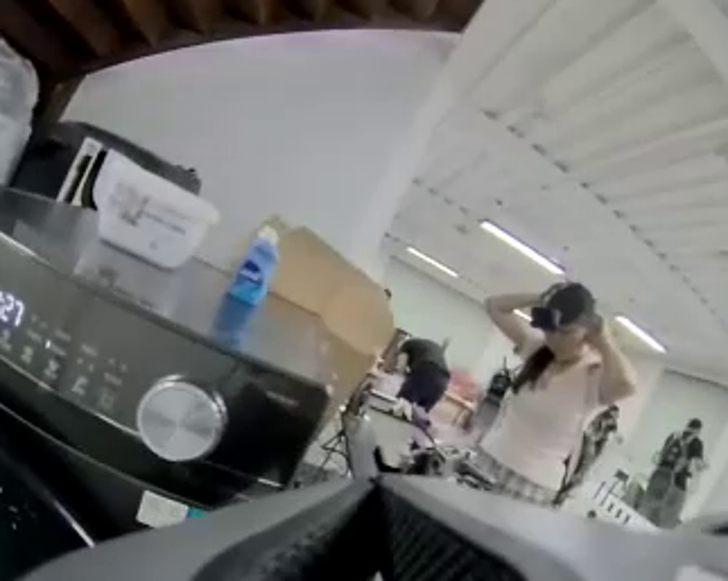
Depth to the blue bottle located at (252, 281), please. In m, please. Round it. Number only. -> 0.49
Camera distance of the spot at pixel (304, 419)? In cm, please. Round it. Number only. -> 26
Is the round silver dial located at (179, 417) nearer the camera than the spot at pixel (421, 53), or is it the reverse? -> round silver dial located at (179, 417)
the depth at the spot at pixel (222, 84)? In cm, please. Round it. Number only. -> 155
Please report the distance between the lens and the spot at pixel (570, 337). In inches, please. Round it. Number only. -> 39
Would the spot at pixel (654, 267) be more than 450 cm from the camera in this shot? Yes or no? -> No
